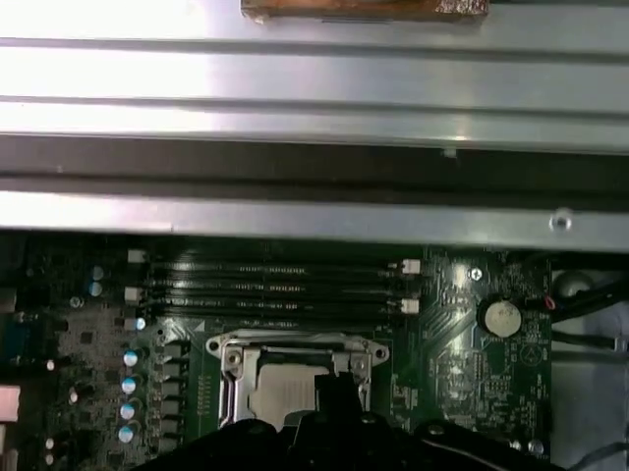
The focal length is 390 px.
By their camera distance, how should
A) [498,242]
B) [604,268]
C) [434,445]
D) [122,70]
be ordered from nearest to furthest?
[434,445] < [498,242] < [604,268] < [122,70]

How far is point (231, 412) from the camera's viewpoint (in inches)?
8.42

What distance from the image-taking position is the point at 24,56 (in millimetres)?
257

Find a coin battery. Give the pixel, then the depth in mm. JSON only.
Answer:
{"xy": [501, 317], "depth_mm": 213}

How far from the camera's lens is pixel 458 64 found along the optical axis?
0.827 ft

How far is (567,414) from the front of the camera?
228mm

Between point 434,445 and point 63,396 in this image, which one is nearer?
point 434,445

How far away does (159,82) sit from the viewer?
25.4cm

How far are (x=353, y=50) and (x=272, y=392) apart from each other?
0.708ft

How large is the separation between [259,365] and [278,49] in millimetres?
198

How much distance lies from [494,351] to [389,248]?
83mm

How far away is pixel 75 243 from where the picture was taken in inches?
8.92

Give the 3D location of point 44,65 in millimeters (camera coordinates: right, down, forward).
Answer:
(-178, -116, 256)

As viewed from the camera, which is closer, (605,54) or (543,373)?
(543,373)

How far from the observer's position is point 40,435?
0.22 m

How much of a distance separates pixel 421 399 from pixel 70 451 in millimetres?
195

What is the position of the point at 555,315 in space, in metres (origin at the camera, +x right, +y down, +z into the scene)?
(0.143, 0.045, 0.227)

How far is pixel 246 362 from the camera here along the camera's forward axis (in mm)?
213
